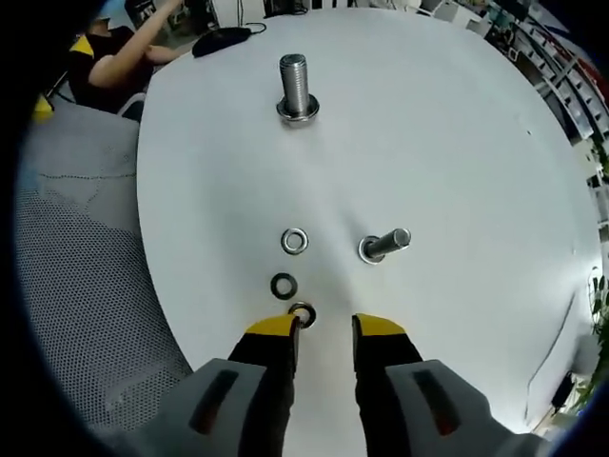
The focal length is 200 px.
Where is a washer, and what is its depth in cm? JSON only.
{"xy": [278, 276], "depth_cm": 13.5}
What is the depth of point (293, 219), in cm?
14.4
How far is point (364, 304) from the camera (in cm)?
13.0
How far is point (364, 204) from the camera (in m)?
0.145
